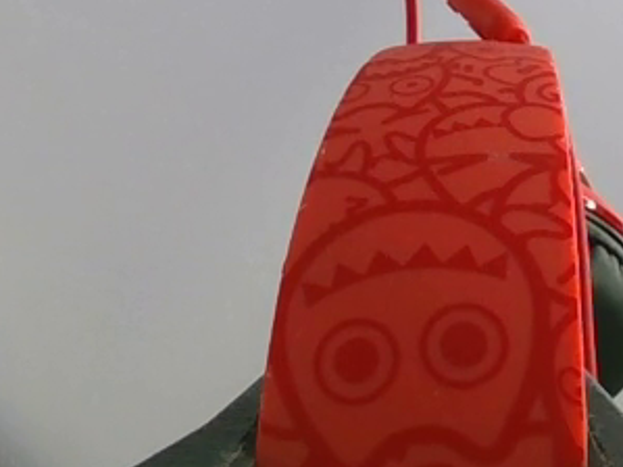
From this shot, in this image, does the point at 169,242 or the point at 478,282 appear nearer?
the point at 478,282

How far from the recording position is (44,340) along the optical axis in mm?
858

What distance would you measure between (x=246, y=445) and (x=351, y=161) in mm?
37

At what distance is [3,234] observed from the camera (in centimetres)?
81.2

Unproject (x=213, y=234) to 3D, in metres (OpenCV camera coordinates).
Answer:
(-0.081, 0.002, 0.807)

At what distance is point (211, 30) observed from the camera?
0.728m

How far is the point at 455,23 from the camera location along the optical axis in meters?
0.707

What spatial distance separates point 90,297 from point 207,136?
0.186m

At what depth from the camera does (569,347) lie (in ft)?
0.321

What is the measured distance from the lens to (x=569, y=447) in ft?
0.305

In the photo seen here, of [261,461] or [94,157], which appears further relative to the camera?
[94,157]

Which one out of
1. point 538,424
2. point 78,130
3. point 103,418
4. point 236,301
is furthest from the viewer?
point 103,418

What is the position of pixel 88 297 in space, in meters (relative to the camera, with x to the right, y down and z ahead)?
(-0.191, 0.057, 0.837)

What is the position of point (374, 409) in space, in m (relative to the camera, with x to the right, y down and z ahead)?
(0.007, 0.019, 0.099)

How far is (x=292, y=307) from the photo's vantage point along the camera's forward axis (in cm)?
10.7

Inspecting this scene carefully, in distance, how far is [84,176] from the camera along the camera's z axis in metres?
0.787

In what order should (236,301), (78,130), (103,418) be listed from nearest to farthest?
(78,130), (236,301), (103,418)

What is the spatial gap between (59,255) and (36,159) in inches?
3.46

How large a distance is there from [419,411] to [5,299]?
791mm

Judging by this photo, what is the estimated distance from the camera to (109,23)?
730mm

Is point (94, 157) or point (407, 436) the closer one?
point (407, 436)

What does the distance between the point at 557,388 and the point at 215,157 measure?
692mm

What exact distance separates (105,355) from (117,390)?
1.58 inches
